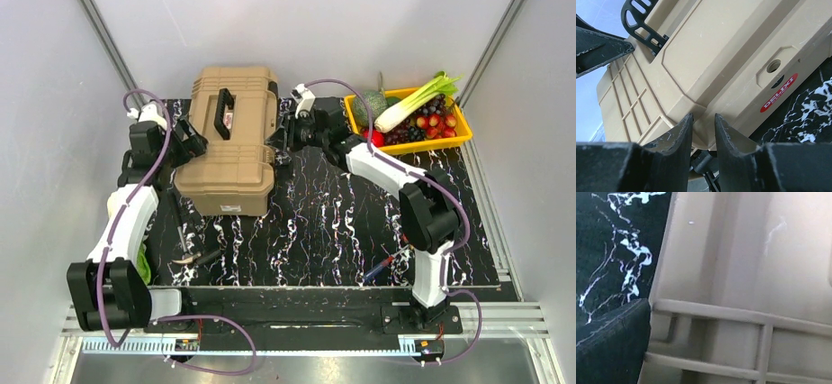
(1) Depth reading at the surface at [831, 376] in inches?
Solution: 5.5 inches
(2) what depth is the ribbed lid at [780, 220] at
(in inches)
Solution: 5.5 inches
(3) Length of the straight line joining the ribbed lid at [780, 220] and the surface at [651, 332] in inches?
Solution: 2.6 inches
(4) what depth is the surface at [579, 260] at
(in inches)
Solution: 12.9 inches
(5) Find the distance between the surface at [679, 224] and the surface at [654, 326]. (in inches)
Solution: 1.6 inches
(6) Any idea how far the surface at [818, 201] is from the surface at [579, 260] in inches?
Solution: 9.3 inches
